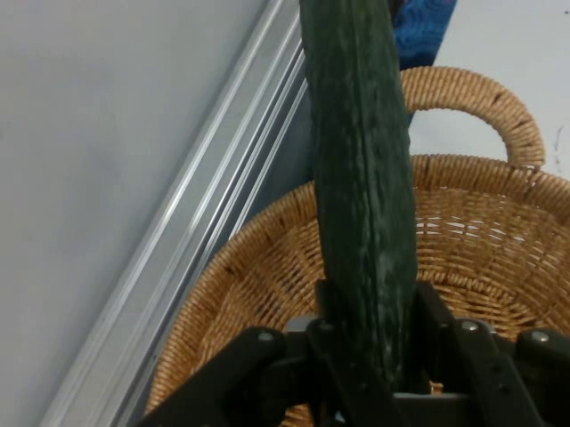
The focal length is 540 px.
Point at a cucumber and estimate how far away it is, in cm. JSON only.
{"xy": [362, 178], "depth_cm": 14.5}
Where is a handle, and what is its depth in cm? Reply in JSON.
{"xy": [500, 108], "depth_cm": 26.2}
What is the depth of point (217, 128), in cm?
46.1
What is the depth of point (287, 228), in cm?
31.6
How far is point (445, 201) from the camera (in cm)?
31.3
